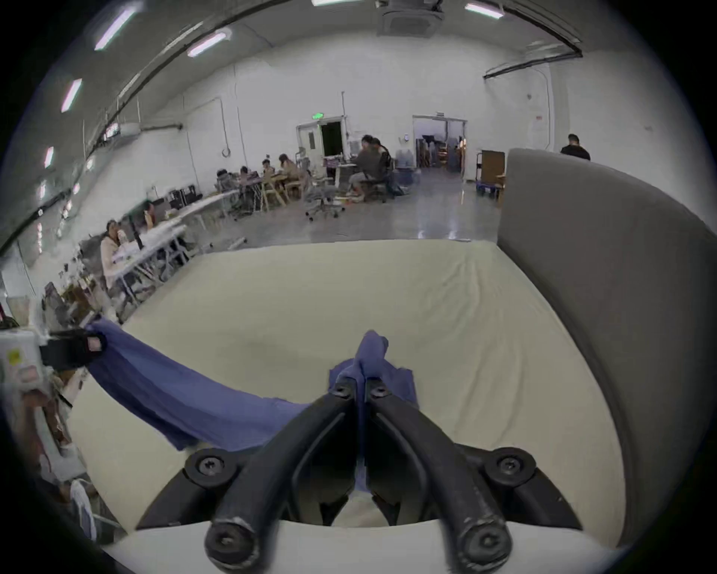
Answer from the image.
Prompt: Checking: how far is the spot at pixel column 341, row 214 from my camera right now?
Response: The camera is 3.39 m from the spot at pixel column 341, row 214.

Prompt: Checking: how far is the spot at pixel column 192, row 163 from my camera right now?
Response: The camera is 5.47 m from the spot at pixel column 192, row 163.

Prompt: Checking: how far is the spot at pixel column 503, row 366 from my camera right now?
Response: The camera is 0.43 m from the spot at pixel column 503, row 366.

